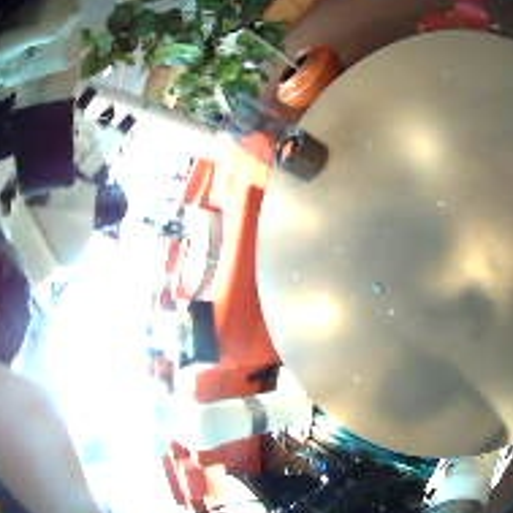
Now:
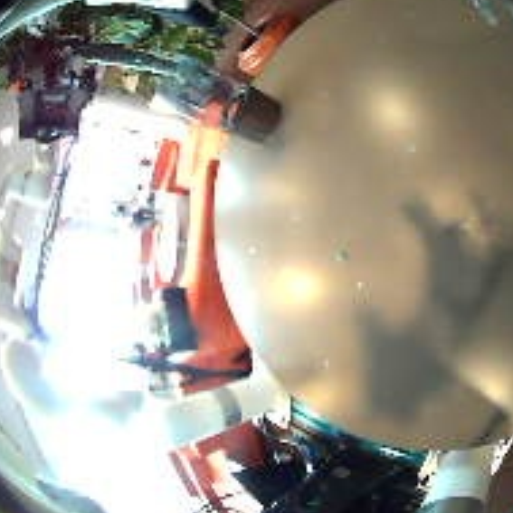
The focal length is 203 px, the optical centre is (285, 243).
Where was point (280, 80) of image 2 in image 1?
[327, 124]
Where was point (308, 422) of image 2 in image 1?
[326, 436]
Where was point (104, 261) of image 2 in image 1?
[129, 267]
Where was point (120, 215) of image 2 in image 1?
[147, 226]
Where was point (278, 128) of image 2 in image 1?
[324, 169]
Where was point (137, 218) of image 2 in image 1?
[165, 230]
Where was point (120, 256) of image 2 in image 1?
[145, 264]
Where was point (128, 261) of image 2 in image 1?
[151, 271]
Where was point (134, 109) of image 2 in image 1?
[172, 125]
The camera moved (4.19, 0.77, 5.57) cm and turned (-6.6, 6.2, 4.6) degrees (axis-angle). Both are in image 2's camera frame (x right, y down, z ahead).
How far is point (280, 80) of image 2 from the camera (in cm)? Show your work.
In image 1: (327, 124)
Lens distortion: too large to triangulate
Estimated depth ≈ 41.4 cm
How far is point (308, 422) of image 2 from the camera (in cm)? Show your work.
In image 1: (326, 436)
Lens distortion: too large to triangulate
Estimated depth ≈ 36.4 cm
